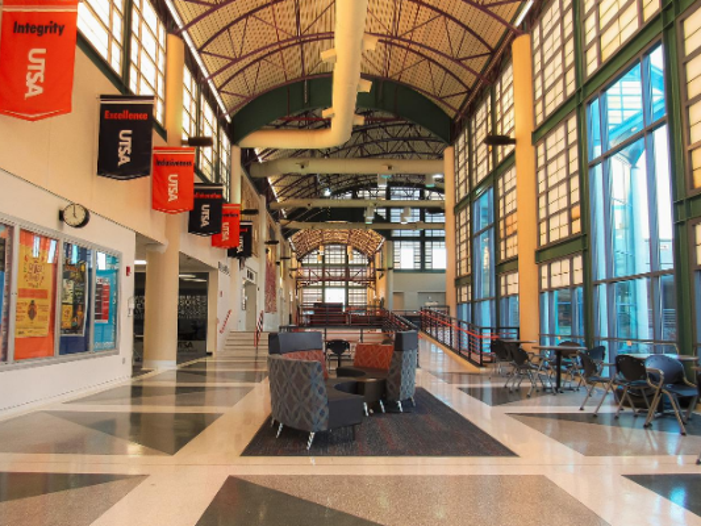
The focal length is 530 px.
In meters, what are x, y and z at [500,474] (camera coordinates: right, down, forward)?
(1.09, 1.53, 3.89)

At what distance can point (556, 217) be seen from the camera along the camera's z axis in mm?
11605

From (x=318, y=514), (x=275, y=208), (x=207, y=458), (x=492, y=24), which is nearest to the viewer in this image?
(x=318, y=514)

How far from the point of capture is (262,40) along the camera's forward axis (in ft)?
48.8

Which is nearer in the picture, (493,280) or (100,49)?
(100,49)

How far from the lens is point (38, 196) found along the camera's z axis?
6.81 metres

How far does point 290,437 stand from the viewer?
16.5 feet

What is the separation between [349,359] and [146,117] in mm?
7611

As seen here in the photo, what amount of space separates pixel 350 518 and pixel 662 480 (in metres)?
2.30

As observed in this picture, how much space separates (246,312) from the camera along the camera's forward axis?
75.2ft

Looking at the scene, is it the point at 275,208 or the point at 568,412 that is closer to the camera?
the point at 568,412

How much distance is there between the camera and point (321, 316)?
28.3 meters

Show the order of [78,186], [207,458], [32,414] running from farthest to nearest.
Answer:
1. [78,186]
2. [32,414]
3. [207,458]

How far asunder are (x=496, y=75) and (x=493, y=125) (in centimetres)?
138

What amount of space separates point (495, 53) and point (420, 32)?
85.6 inches

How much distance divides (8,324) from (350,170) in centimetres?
1562

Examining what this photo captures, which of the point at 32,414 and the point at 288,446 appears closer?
the point at 288,446

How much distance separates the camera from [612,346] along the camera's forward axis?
9419mm

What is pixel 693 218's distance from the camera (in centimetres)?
699

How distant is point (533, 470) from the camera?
157 inches

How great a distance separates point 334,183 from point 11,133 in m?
25.7

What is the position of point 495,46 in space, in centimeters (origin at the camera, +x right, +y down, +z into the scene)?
(399, -597, 1481)

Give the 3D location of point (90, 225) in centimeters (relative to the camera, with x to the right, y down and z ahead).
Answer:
(-406, -58, 827)
